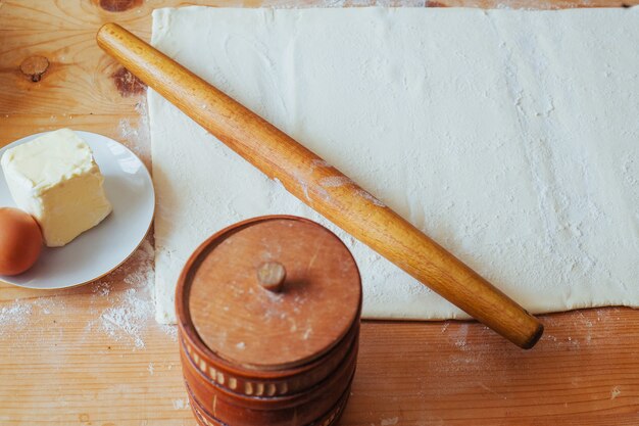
Q1. What distance separates the pastry dough from the camera? Measure in centimeters.
A1. 74.5 cm

Q2. quick check: point (285, 34) or the rolling pin located at (323, 186) closer to cam?
A2. the rolling pin located at (323, 186)

Q3. What's the depth of point (436, 258) in this frame? Measure in centimeters.
A3. 63.8 cm

Q4. What's the camera depth reading for point (637, 121)? Measure in centimeters.
A4. 77.2 cm

Q5. Work out how far point (163, 85) is from the camera's viewpoint. Measure in centimeters.
A5. 72.9 cm

